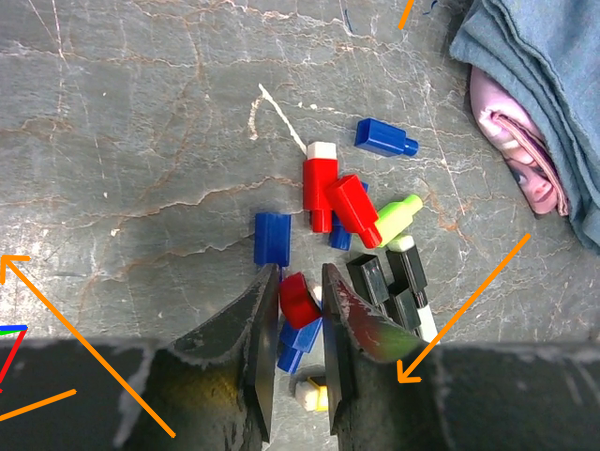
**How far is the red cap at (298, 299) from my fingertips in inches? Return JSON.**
{"estimate_in": 0.5}

